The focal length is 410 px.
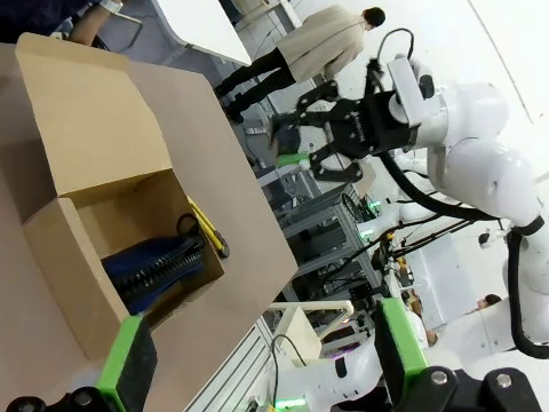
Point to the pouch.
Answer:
(154, 267)

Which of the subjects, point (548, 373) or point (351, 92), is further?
point (351, 92)

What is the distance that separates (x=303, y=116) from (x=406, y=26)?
3.804 metres

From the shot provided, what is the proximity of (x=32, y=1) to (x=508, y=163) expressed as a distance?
2.500ft

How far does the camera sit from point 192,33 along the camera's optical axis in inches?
44.83

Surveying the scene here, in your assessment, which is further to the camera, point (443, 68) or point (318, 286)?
point (443, 68)

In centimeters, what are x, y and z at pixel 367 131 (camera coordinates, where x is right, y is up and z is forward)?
(11.6, 9.3, 50.1)

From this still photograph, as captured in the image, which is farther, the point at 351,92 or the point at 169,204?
the point at 351,92

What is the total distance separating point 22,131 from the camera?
472 millimetres

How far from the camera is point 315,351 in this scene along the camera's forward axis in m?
1.457

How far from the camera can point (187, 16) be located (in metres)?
1.147

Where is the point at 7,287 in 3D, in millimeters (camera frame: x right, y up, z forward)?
(-287, -90, 378)

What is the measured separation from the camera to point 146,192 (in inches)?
24.92

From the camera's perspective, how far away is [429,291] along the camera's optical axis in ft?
8.204

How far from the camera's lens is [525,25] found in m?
3.274

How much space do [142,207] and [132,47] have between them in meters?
2.025

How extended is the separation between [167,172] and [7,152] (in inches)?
9.62

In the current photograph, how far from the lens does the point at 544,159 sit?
11.435 feet
